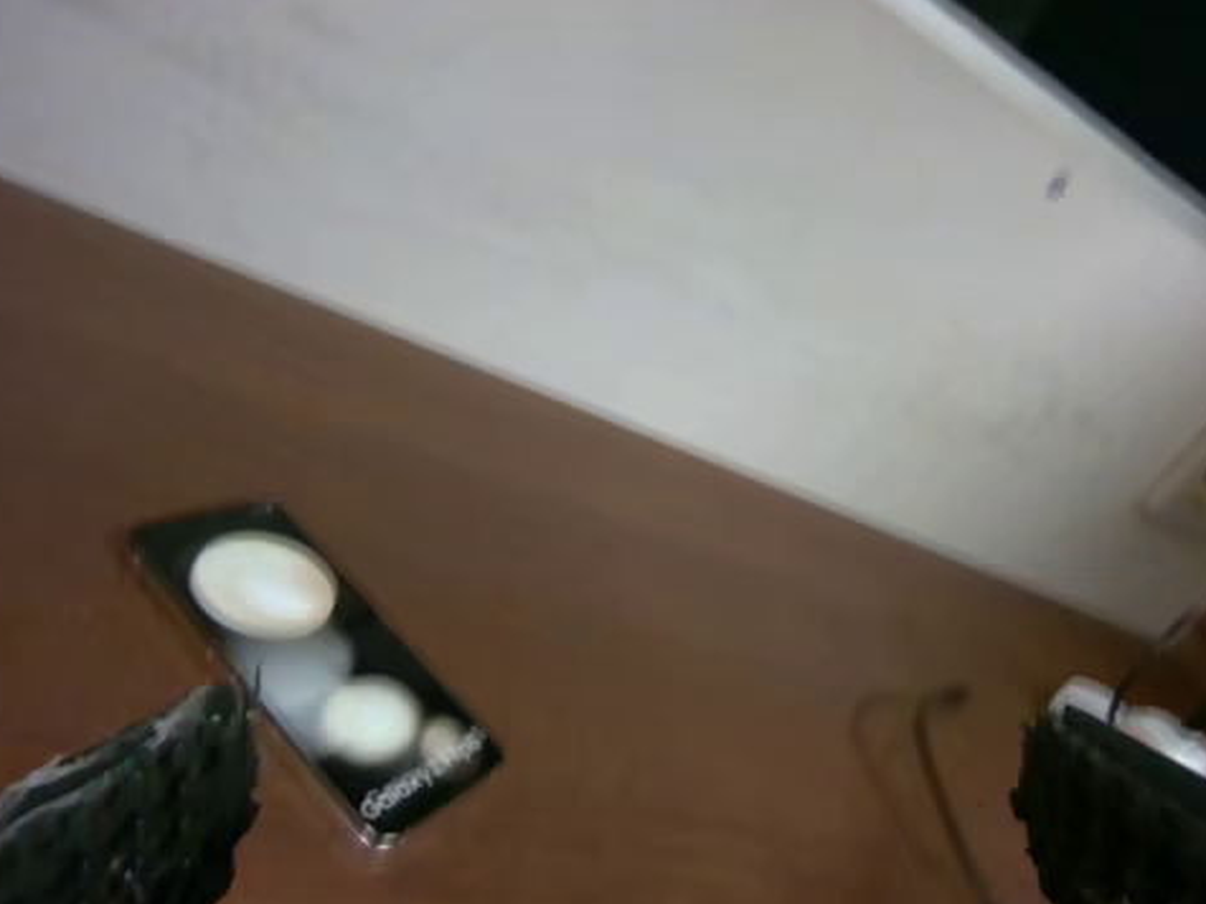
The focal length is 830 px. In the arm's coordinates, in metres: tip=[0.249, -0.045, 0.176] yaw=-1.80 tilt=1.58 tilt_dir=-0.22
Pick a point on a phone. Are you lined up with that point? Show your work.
Phone: at (384, 735)
Going straight down, the gripper lands: below the image
Gap right in the image ~ -0.014 m
Gap up in the image ~ 0.160 m
Image right, in the arm's axes = (cos(yaw), sin(yaw)) = (cos(-1.80), sin(-1.80)) = (-0.227, -0.974)
Image up, in the arm's axes = (-sin(yaw), cos(yaw)) = (0.974, -0.227)
Move = gap right * image right + gap up * image up = -0.014 * (-0.227, -0.974) + 0.160 * (0.974, -0.227) = (0.159, -0.023) m
Target = tip + move = (0.249, -0.045) + (0.159, -0.023) = (0.408, -0.068) m
Length of the move = sqrt(0.159**2 + (-0.023)**2) = 0.161 m
Lined up (within 0.02 m)? 0.161 >= 0.02, so no
